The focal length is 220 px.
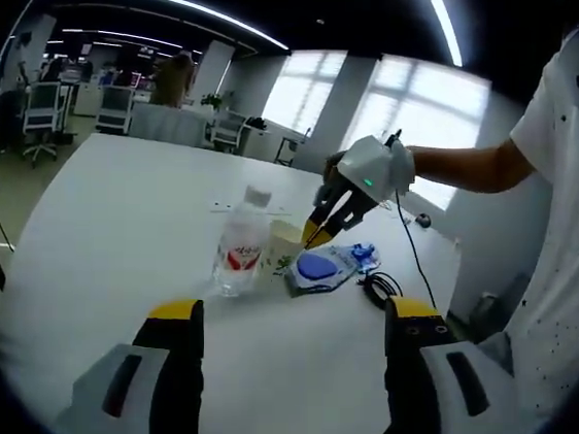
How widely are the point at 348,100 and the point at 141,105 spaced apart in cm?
291.3

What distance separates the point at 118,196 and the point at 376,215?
3.913ft

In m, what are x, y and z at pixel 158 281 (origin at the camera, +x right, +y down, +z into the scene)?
(-0.194, 0.098, 0.269)

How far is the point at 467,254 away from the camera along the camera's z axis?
1.765 meters

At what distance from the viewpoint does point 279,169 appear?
122.2 centimetres

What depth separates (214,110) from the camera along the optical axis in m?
3.077

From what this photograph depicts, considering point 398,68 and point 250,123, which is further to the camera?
point 250,123

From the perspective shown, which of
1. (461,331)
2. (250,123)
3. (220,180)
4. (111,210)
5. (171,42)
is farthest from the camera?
(171,42)

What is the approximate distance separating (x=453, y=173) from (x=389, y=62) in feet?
10.648

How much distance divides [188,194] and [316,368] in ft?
1.658

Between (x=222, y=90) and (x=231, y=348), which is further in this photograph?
(x=222, y=90)

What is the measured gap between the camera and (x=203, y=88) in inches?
190.28

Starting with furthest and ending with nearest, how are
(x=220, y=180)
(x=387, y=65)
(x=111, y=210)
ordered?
(x=387, y=65) → (x=220, y=180) → (x=111, y=210)

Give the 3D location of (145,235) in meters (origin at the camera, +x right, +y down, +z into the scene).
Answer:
(-0.265, 0.037, 0.337)

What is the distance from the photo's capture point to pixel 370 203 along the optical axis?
29.1 cm

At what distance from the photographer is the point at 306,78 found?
11.682 ft

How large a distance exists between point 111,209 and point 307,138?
344.4cm

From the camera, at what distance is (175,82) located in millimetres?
1921

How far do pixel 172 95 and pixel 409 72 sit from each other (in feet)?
10.164

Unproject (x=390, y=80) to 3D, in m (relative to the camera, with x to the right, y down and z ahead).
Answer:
(1.436, -1.910, 2.383)

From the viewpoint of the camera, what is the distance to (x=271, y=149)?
373.6 cm

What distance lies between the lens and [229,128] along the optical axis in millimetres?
3151

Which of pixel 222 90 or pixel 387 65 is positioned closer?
pixel 387 65
